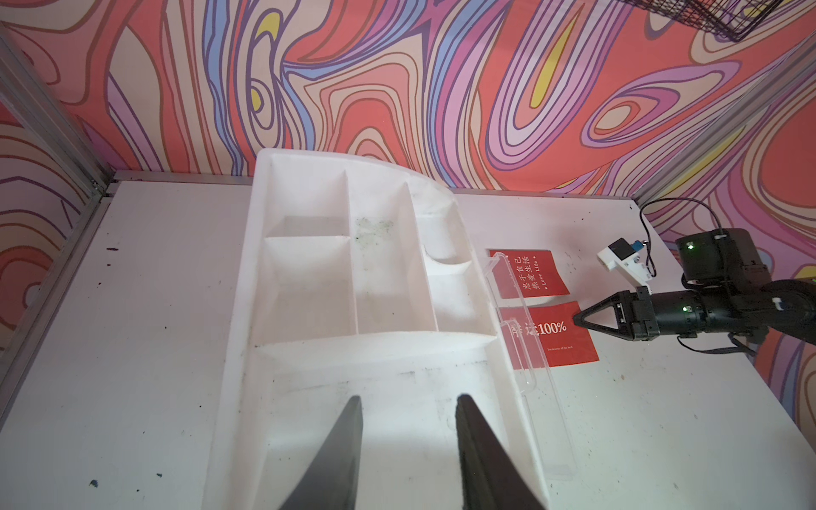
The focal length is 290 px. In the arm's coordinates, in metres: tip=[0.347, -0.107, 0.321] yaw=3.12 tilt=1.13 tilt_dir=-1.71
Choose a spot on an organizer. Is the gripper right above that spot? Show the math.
Organizer: pixel (327, 252)
Going straight down, the gripper lands at: (370, 442)
Offset right in the image ≈ -0.042 m
Offset up in the image ≈ 0.098 m
Image right, in the arm's axes = (cos(yaw), sin(yaw)) = (cos(3.12), sin(3.12)) = (-1.000, 0.022)
Image up, in the arm's axes = (-sin(yaw), cos(yaw)) = (-0.022, -1.000)
Move = offset right × image right + offset up × image up = -0.042 × (-1.000, 0.022) + 0.098 × (-0.022, -1.000) = (0.040, -0.099) m
Target = tip + move = (0.347, -0.107) + (0.040, -0.099) = (0.387, -0.206) m
Distance to move = √(0.040² + (-0.099)²) = 0.107 m
Lined up (within 0.02 m)? 0.107 ≥ 0.02, so no
